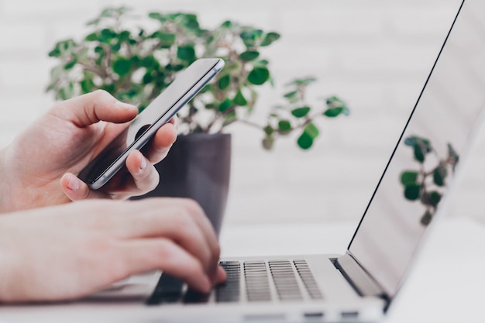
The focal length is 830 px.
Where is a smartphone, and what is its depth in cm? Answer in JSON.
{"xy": [150, 121], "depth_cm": 66.0}
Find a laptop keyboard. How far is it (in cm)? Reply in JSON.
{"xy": [252, 286], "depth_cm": 52.0}
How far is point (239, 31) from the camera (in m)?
0.75
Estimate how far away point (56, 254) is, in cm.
49.0
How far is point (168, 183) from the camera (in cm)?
73.2
